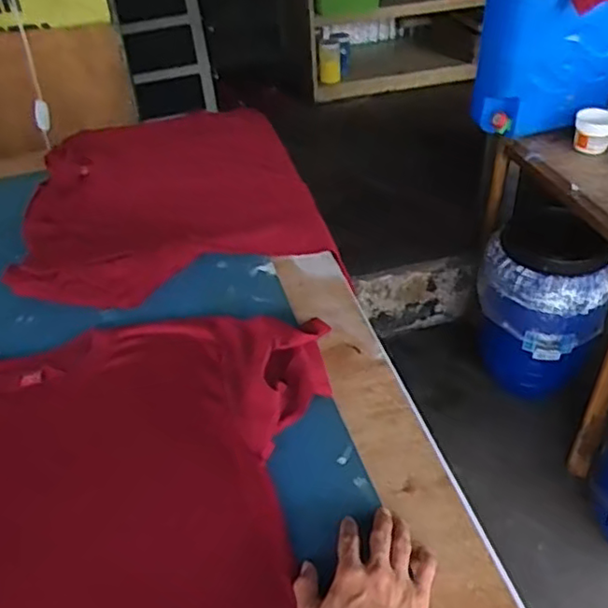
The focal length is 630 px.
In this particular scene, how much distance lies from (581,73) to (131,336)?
1205mm

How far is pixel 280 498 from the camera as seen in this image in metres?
0.631

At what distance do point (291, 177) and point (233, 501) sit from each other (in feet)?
2.043

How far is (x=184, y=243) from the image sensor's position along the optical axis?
975mm

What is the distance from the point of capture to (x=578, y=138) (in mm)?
1472

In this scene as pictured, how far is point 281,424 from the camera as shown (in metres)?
0.699

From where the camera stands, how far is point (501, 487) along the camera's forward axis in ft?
5.772

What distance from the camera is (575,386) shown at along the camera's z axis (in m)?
1.852

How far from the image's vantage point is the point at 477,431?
1954 millimetres

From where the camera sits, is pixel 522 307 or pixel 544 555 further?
pixel 522 307

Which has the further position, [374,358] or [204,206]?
[204,206]

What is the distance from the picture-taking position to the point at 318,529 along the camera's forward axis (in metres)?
0.596

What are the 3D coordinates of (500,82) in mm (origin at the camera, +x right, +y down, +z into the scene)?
(455, -512, 1476)

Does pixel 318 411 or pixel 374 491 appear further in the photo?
pixel 318 411

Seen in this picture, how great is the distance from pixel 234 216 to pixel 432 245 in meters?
1.020

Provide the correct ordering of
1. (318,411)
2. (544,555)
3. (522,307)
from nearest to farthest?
1. (318,411)
2. (544,555)
3. (522,307)

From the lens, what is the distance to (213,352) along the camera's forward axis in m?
0.784

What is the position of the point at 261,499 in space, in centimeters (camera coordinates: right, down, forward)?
(-4.5, 20.3, 64.9)

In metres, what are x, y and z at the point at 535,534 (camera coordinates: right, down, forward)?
(0.562, 0.560, 1.491)

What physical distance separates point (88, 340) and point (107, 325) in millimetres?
45

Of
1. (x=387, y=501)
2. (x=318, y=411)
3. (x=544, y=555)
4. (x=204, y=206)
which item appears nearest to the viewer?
(x=387, y=501)

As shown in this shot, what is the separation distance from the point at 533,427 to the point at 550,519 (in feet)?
1.181

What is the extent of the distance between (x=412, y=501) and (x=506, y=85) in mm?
1171
